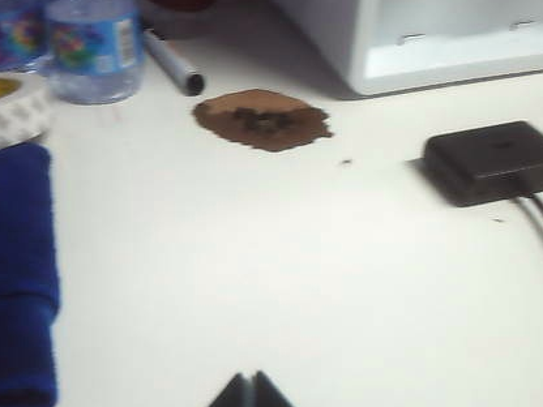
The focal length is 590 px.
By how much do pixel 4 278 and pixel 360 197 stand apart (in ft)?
0.63

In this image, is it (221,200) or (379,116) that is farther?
(379,116)

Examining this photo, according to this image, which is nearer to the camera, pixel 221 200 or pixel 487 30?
pixel 221 200

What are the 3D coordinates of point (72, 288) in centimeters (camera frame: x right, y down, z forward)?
(-9.5, 4.1, 27.6)

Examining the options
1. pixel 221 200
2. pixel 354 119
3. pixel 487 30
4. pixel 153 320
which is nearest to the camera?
pixel 153 320

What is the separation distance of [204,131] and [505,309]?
21.9cm

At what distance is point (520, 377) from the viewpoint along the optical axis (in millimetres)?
242

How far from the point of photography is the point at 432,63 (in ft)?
1.53

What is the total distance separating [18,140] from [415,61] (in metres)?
0.29

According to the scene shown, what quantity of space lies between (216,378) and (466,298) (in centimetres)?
12.4

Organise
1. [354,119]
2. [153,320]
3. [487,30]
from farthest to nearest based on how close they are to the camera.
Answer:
[487,30]
[354,119]
[153,320]

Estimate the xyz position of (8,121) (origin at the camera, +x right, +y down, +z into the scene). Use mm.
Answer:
(-165, -51, 372)

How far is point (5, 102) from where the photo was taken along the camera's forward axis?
1.222ft

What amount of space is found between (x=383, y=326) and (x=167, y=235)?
12.1 cm

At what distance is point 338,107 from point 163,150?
0.431 feet

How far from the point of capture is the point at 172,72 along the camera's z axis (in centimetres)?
45.5

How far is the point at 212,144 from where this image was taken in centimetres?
38.5

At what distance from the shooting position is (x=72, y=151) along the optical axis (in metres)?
0.37

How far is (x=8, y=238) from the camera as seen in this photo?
0.28 meters

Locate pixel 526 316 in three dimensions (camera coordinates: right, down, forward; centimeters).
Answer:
(11.5, 5.1, 27.0)

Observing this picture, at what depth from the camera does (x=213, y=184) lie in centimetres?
34.8

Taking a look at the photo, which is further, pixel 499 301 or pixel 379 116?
pixel 379 116

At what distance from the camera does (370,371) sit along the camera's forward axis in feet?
0.79
